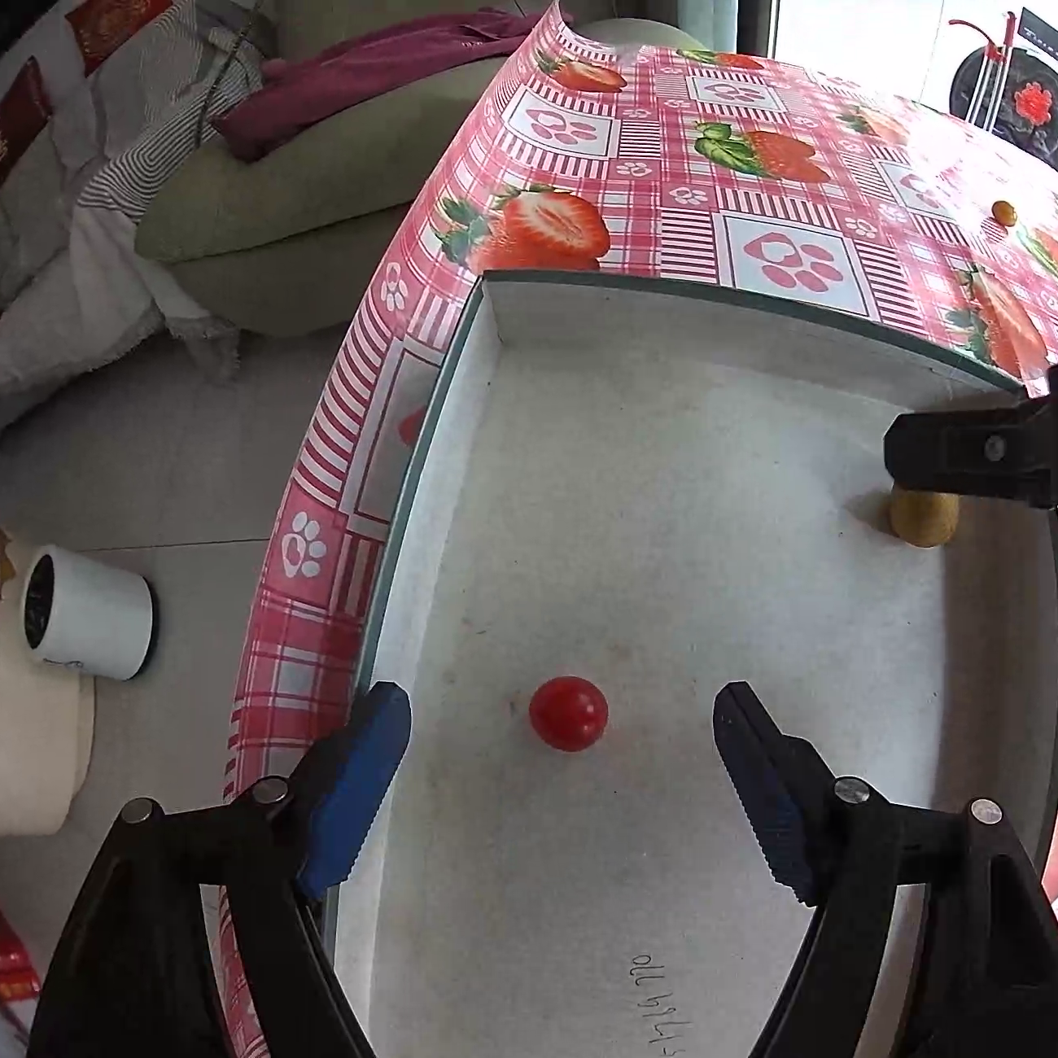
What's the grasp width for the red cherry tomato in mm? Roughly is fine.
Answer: 20 mm
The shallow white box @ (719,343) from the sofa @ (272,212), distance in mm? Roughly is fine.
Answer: 763 mm
